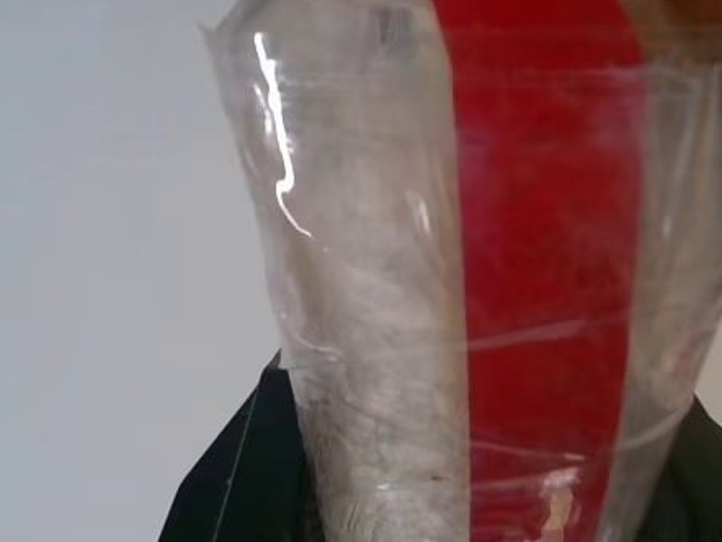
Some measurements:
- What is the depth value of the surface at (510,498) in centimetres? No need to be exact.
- The z-distance from the camera to the surface at (510,498) is 6 cm.
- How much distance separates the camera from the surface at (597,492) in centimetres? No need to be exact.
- The surface at (597,492) sits 6 cm from the camera.
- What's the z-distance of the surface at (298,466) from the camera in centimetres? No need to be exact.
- The z-distance from the camera to the surface at (298,466) is 7 cm.
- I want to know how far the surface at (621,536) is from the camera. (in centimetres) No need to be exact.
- The estimated depth of the surface at (621,536) from the camera is 7 cm.
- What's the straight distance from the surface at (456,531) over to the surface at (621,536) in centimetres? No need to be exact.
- The surface at (456,531) and the surface at (621,536) are 2 cm apart.
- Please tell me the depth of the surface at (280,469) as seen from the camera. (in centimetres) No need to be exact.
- The camera's distance to the surface at (280,469) comes out to 7 cm.
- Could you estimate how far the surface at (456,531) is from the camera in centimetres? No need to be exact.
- The camera is separated from the surface at (456,531) by 7 cm.
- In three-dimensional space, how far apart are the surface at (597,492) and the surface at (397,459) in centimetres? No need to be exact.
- The surface at (597,492) and the surface at (397,459) sit about 2 cm from each other.
